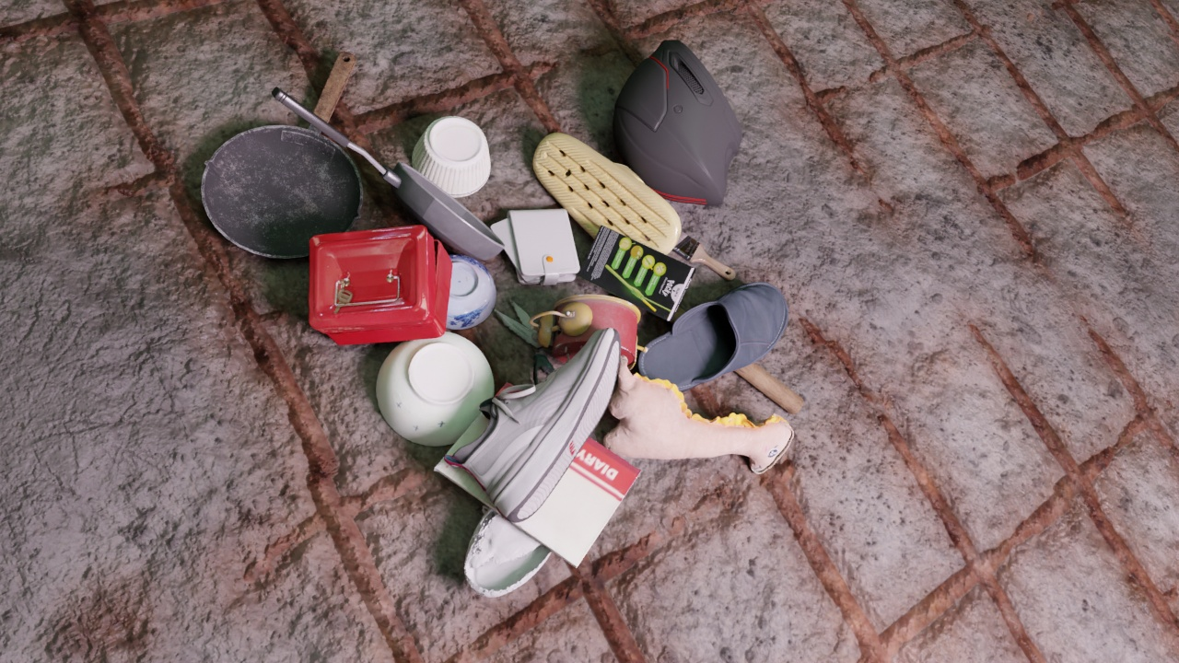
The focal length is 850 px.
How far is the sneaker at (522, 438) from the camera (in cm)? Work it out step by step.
Edges: (612, 329), (493, 504)
True size parallel to the image plane ~ 25.7 cm
Size in the image = sqrt((612 - 493)**2 + (504 - 329)**2) = 212 px
Distance from the camera = focal length * true size / size in the image = 850 * 25.7 / 212 = 103.0 cm
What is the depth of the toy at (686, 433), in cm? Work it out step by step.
Edges: (612, 395), (782, 458)
True size parallel to the image plane ~ 24.2 cm
Size in the image = sqrt((782 - 612)**2 + (458 - 395)**2) = 181 px
Distance from the camera = focal length * true size / size in the image = 850 * 24.2 / 181 = 113.6 cm
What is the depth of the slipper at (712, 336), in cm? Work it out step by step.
Edges: (637, 371), (787, 304)
True size parallel to the image plane ~ 22.9 cm
Size in the image = sqrt((787 - 637)**2 + (371 - 304)**2) = 164 px
Distance from the camera = focal length * true size / size in the image = 850 * 22.9 / 164 = 118.7 cm
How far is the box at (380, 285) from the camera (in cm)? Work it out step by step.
Edges: (309, 284), (450, 284)
True size parallel to the image plane ~ 17.9 cm
Size in the image = 450 - 309 = 141 px
Distance from the camera = focal length * true size / size in the image = 850 * 17.9 / 141 = 107.9 cm
